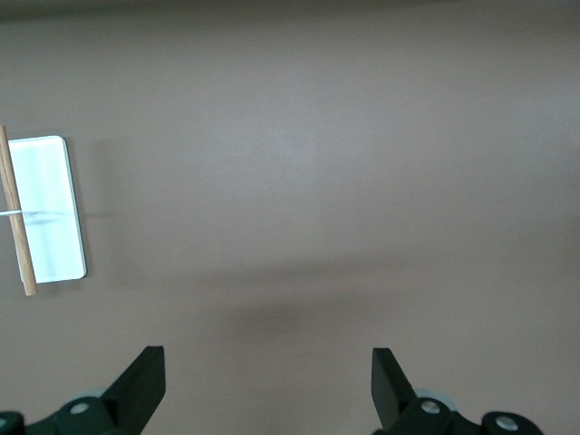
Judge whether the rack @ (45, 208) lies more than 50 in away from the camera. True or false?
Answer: false
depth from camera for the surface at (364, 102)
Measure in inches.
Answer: 22.8 in
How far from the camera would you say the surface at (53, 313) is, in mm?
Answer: 601 mm
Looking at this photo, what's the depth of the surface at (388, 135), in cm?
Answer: 58.3 cm
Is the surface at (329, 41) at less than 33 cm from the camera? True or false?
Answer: false
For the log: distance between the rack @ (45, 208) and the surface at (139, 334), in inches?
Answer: 10.4 in
